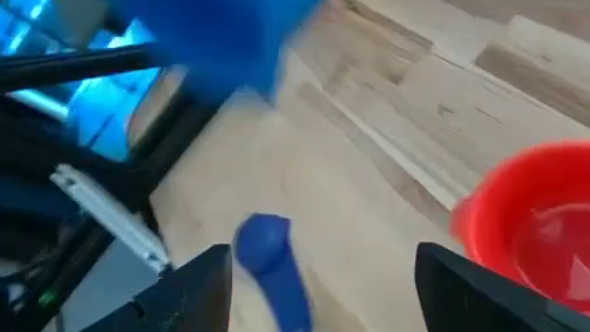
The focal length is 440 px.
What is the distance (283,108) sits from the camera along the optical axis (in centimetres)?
43.8

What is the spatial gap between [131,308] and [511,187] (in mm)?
207

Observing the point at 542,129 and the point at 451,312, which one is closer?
the point at 451,312

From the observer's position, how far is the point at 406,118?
341 millimetres

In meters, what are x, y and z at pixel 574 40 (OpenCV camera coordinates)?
(0.175, -0.079, 0.284)

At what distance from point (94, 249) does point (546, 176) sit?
50.2cm

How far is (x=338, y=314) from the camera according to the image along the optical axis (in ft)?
1.008

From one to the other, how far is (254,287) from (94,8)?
0.624 m

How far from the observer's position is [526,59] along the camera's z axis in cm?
29.9

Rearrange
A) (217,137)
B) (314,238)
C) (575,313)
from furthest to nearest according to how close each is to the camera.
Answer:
(217,137) > (314,238) > (575,313)

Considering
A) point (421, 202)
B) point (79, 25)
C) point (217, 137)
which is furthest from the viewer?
point (79, 25)

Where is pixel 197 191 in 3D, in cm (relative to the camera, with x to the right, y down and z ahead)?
(-10.5, 2.8, 47.3)

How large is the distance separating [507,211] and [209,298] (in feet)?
0.637

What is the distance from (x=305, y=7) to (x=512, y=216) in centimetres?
16.3

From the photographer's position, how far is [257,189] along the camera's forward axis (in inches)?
16.32

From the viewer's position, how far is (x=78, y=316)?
52.4cm

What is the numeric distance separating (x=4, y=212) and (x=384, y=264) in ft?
8.869

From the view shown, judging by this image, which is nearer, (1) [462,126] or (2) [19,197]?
(1) [462,126]

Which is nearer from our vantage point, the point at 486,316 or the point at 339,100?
the point at 486,316

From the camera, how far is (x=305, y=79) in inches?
17.15

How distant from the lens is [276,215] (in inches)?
15.01

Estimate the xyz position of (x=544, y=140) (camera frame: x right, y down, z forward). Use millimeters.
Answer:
(150, -15, 269)

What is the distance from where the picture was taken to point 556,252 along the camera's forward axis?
0.747ft
